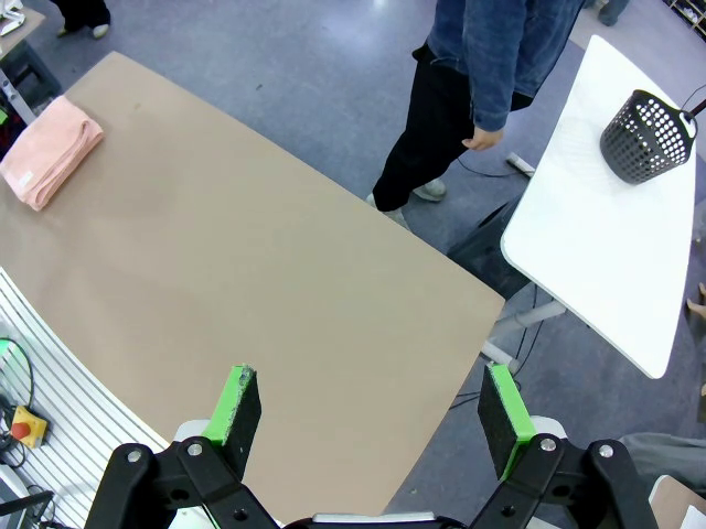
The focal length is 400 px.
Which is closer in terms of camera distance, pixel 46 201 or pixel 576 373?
pixel 46 201

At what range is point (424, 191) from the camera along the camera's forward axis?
185.8 centimetres

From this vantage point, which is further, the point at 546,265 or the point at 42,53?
the point at 42,53

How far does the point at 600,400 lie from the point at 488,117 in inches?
64.88

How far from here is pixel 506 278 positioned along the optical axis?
1521 millimetres

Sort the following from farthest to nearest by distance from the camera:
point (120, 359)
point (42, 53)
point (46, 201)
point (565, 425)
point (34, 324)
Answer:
point (42, 53), point (565, 425), point (34, 324), point (46, 201), point (120, 359)

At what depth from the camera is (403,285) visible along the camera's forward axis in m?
0.764

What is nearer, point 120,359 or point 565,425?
point 120,359

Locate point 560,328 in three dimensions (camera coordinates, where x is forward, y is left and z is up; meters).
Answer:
(1.762, -1.014, -0.280)

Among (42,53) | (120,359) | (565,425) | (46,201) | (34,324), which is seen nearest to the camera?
(120,359)

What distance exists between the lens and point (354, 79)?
1998 mm

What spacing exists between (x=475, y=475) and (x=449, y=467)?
0.449ft

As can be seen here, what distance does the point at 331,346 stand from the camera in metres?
0.710

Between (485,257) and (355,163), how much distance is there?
2.498 ft

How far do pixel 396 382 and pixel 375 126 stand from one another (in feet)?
5.039

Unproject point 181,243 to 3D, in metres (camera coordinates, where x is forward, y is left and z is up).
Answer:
(0.723, 0.336, 0.056)

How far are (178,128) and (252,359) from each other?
537mm

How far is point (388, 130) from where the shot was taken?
6.313ft

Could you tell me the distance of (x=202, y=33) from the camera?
6.530 ft

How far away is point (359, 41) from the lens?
2.100 m

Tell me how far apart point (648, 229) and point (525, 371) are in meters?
0.944

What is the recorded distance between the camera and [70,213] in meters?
0.702

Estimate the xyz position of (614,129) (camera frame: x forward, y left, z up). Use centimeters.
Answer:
(90.4, -73.6, 40.3)
